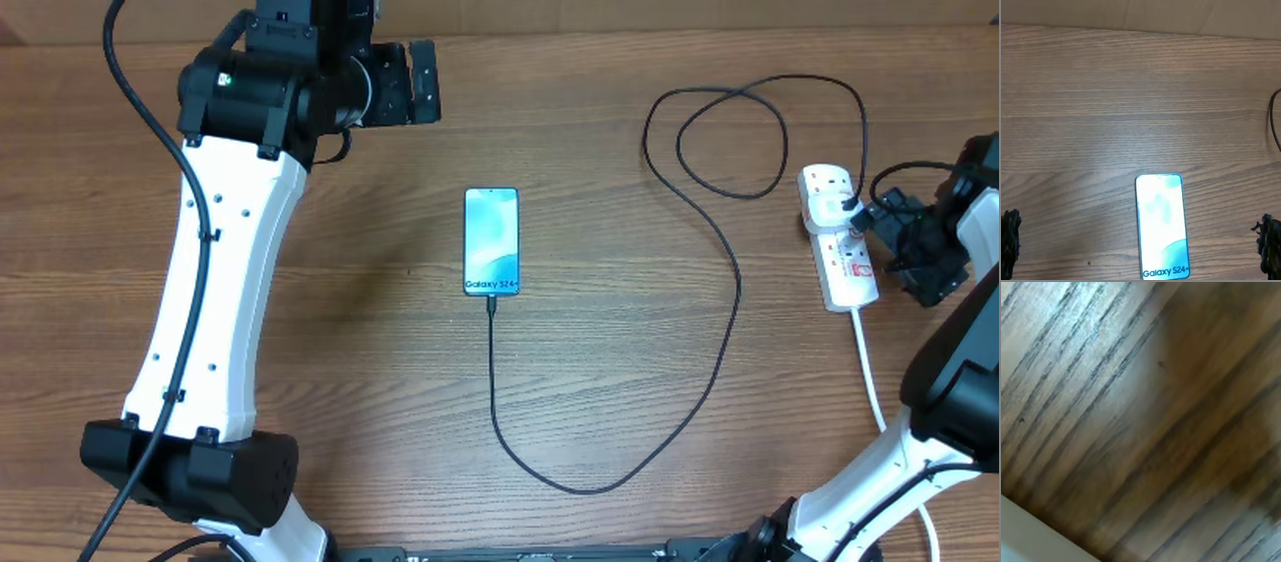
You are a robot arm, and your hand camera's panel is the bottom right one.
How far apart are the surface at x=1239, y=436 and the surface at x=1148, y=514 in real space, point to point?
It comes to 3.3 centimetres.
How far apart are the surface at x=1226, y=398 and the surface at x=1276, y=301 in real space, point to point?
It comes to 2.6 centimetres.
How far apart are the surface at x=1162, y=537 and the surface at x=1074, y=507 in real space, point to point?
It comes to 2.6 centimetres.
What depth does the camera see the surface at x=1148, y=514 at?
Looks like 11.7 centimetres.
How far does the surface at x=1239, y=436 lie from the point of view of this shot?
The depth is 11.0 centimetres.
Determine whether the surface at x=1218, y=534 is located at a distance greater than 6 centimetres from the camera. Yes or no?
Yes.
